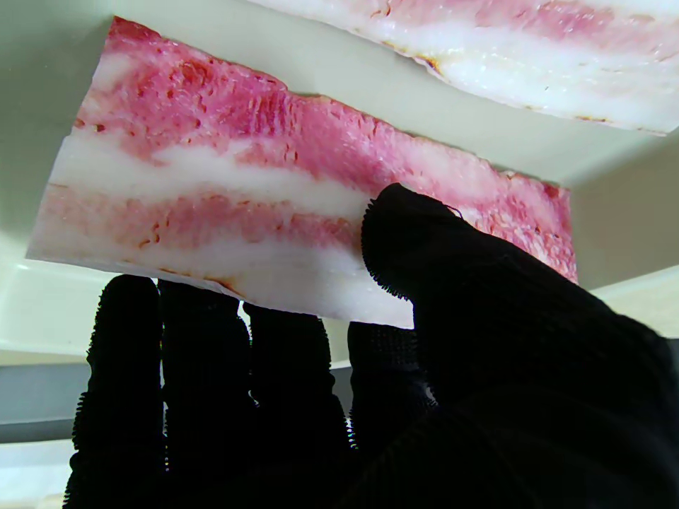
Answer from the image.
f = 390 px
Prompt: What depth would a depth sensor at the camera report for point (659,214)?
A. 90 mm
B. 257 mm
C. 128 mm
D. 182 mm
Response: C. 128 mm

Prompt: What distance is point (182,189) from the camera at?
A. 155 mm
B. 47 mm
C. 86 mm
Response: C. 86 mm

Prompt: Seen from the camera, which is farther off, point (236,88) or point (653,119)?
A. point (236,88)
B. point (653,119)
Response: B. point (653,119)

